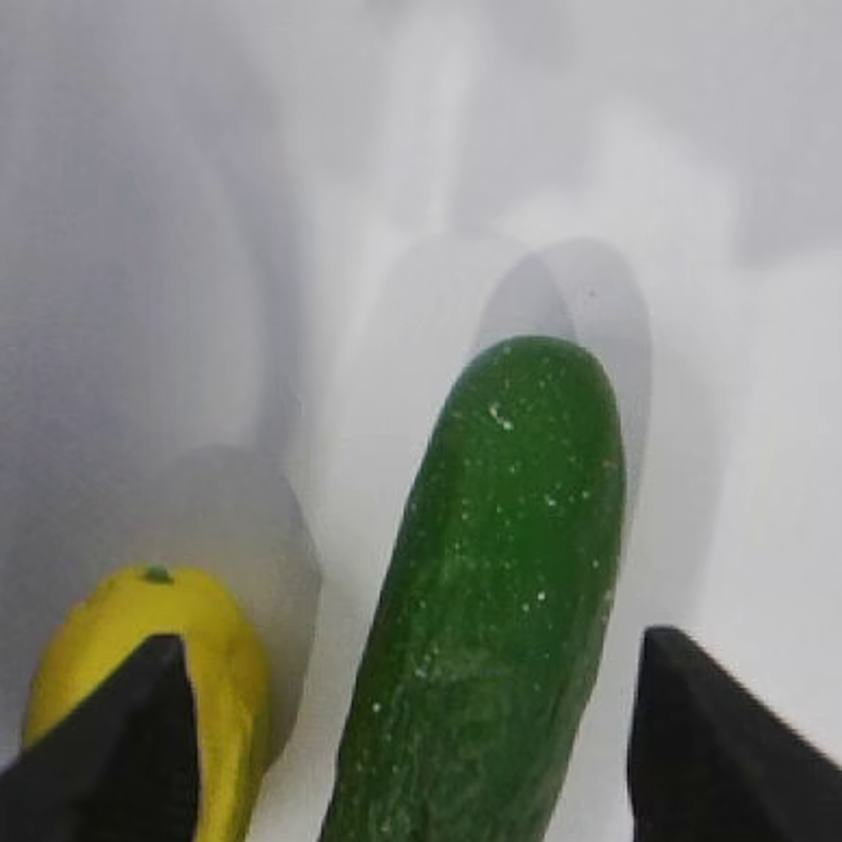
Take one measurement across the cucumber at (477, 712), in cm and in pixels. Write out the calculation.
Physical span ≈ 4.0 cm
Endpoints: (358, 676), (572, 741)
Span in pixels = sqrt((572 - 358)^2 + (741 - 676)^2) = 224 px
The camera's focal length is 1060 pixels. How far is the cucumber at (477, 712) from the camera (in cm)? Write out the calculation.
Distance = focal length * physical span / span in pixels = 1060 * 4.0 / 224 = 18.9 cm
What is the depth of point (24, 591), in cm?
24.9
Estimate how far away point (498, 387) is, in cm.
19.1
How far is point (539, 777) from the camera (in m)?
0.18
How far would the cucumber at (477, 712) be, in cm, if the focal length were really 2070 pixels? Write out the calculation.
Distance = focal length * physical span / span in pixels = 2070 * 4.0 / 224 = 37.0 cm
